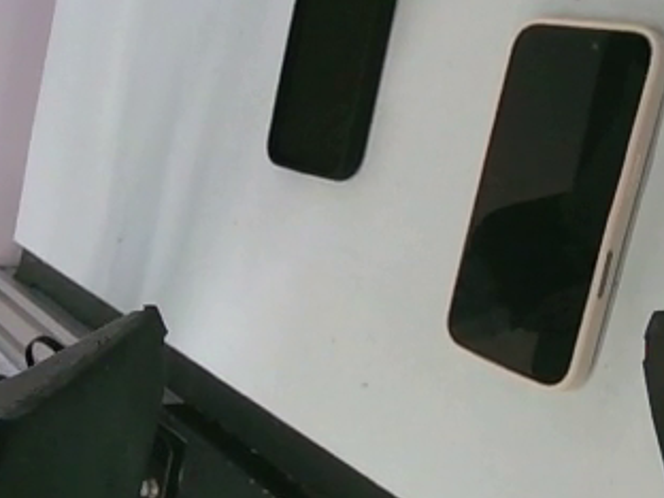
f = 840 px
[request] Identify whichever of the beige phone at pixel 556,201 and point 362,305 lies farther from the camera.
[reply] Point 362,305.
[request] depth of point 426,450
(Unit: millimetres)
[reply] I'd say 396 millimetres.
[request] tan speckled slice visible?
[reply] no
